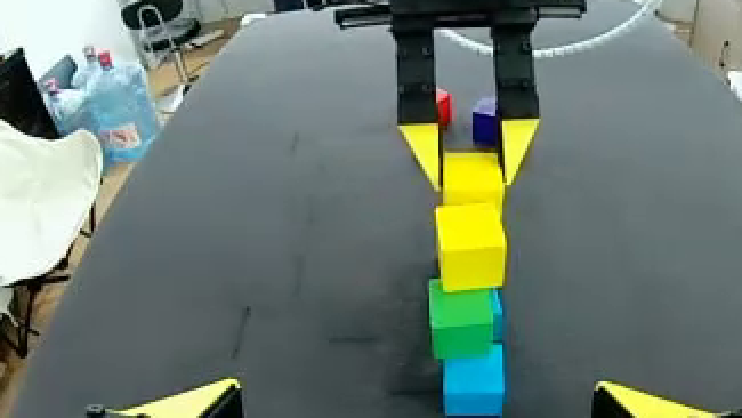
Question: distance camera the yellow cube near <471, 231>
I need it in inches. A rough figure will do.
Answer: Looking through the camera, the yellow cube near <471, 231> is about 9 inches away.

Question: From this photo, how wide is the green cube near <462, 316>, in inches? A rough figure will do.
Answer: The breadth of the green cube near <462, 316> is about 1 inch.

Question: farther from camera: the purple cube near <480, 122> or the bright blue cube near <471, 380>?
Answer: Between the purple cube near <480, 122> and the bright blue cube near <471, 380>, the object deeper in the scene is the purple cube.

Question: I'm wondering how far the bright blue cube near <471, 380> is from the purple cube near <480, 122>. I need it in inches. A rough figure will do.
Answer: The distance separating the purple cube near <480, 122> and the bright blue cube near <471, 380> is roughly 10 inches.

